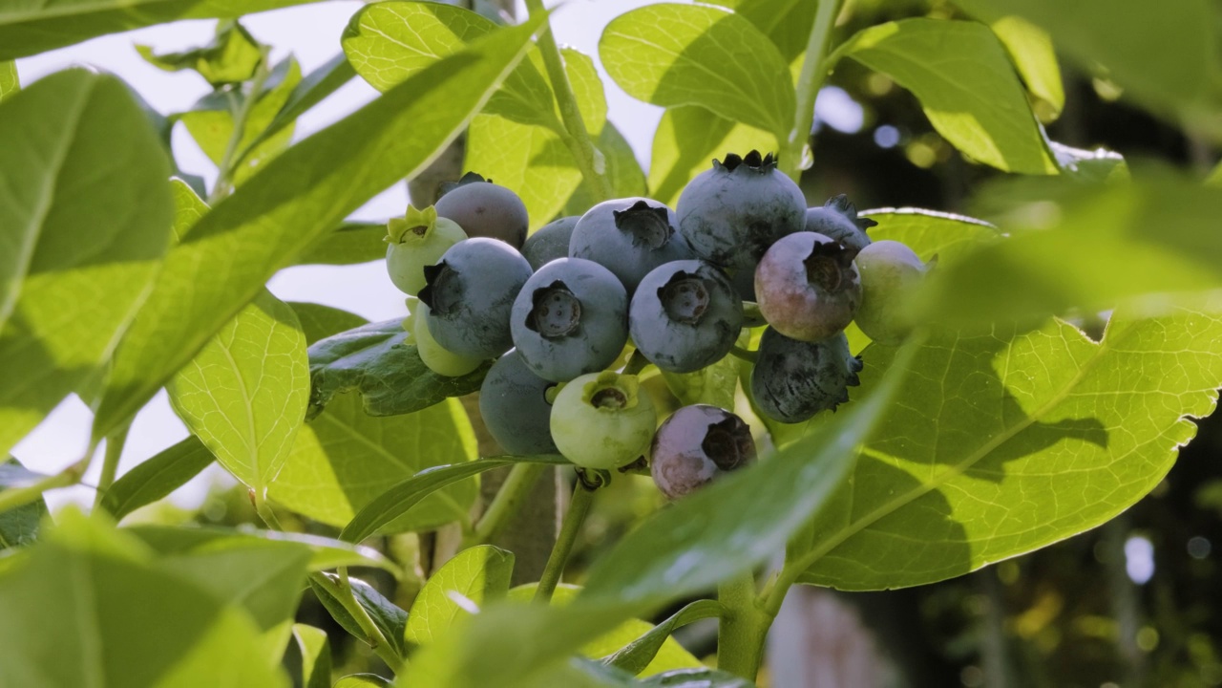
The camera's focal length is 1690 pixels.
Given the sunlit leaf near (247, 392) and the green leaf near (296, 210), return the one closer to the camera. The green leaf.
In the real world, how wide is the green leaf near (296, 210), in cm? 2.4 centimeters.
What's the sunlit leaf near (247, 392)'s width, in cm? 1.8 centimeters.
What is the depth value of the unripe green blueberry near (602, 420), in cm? 19.9 centimeters.
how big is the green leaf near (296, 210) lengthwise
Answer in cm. 6.1 centimeters.
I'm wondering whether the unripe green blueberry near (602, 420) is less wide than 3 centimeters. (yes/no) Yes.
